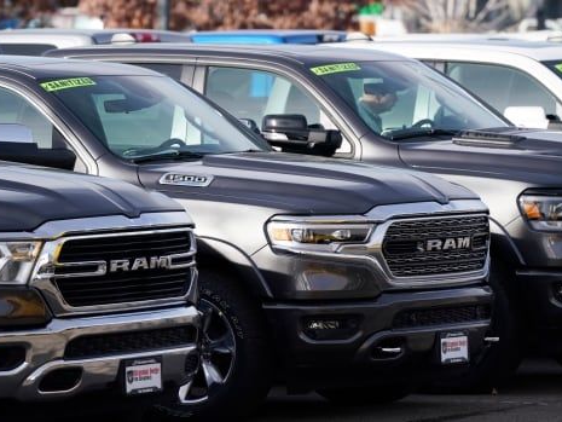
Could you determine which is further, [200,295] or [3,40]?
[3,40]

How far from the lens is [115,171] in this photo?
19.2 metres

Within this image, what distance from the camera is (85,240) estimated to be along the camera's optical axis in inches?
596

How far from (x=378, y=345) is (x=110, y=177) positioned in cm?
183

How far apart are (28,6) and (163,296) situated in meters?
51.4

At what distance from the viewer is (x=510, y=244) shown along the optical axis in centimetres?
2123

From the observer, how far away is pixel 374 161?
22156 mm

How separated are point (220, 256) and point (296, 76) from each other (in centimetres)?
432

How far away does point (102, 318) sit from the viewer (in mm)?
15188

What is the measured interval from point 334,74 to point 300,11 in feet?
154

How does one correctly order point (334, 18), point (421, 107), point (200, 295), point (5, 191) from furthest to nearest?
point (334, 18), point (421, 107), point (200, 295), point (5, 191)

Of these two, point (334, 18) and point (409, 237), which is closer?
point (409, 237)

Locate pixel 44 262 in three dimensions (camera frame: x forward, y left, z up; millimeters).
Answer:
(14852, 948, -208)

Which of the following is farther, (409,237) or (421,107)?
(421,107)

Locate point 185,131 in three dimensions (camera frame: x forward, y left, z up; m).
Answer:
(20.53, 0.53, 0.44)

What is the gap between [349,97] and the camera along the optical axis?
74.0ft

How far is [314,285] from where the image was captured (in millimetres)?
17984

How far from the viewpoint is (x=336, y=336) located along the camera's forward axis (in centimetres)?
1802

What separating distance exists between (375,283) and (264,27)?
50.8 metres

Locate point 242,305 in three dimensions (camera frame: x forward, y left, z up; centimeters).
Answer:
(1813, 19, -46)

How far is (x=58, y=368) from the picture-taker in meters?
14.7

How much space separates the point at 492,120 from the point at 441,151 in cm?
232

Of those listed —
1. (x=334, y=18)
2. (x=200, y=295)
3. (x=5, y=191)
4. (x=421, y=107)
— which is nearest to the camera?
(x=5, y=191)
